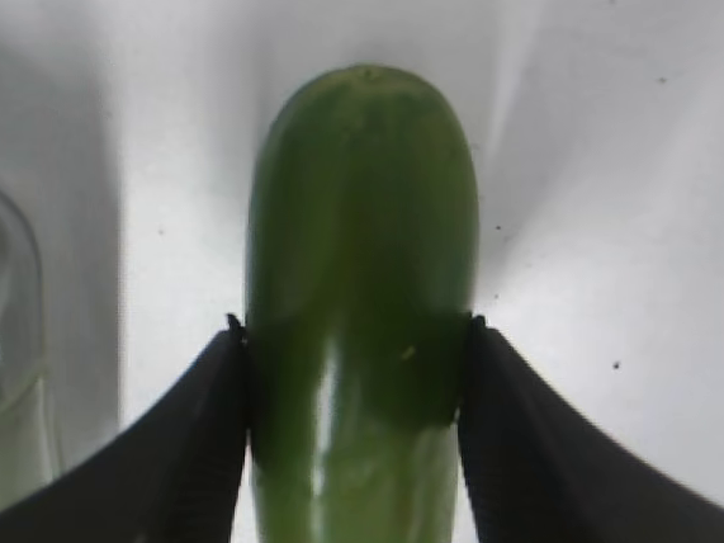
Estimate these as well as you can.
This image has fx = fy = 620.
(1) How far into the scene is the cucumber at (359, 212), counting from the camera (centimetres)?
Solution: 10.0
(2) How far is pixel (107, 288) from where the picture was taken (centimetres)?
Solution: 14.4
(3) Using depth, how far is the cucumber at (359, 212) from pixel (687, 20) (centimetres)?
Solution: 6.7
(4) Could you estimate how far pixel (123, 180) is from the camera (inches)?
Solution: 5.1
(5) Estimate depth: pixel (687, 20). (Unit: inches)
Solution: 4.2
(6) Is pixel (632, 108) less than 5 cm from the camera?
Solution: no
